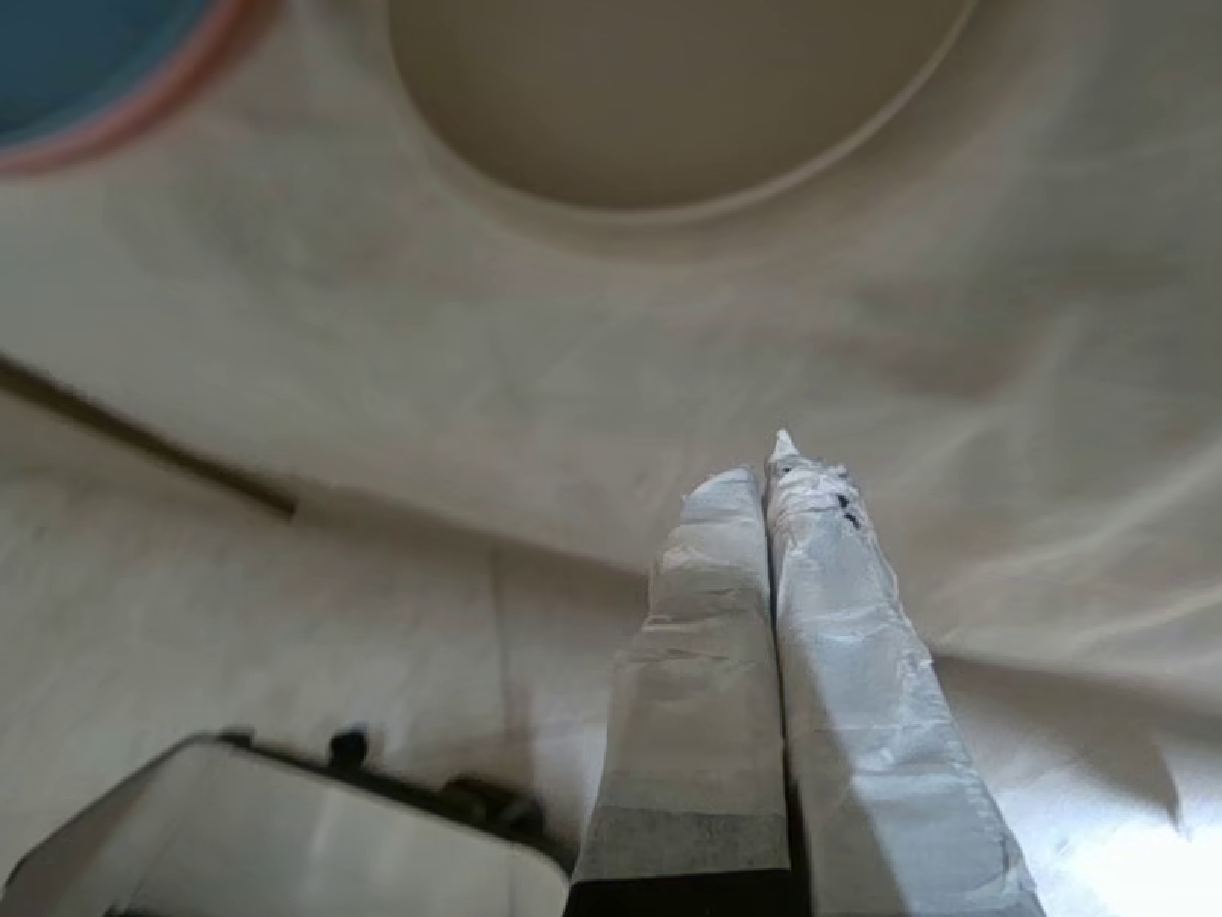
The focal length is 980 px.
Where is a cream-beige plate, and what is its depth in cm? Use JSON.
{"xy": [667, 99], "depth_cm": 31.1}
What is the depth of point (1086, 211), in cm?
27.3
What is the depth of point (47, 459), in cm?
79.5
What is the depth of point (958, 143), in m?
0.283
